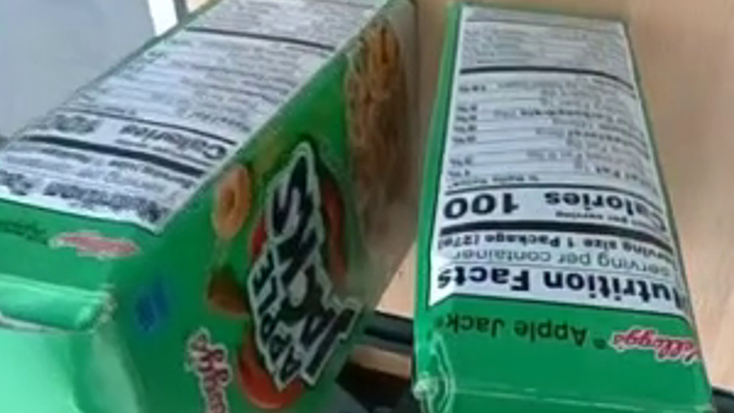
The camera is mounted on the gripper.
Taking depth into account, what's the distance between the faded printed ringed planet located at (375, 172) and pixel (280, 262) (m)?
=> I can't see the faded printed ringed planet here.
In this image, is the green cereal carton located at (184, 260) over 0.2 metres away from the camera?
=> no
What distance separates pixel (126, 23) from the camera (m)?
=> Somewhere near 1.364 metres.
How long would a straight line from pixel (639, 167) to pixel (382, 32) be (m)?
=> About 0.075 metres, straight-line.
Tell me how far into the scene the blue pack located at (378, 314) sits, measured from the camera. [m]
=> I can't find the blue pack in this picture.
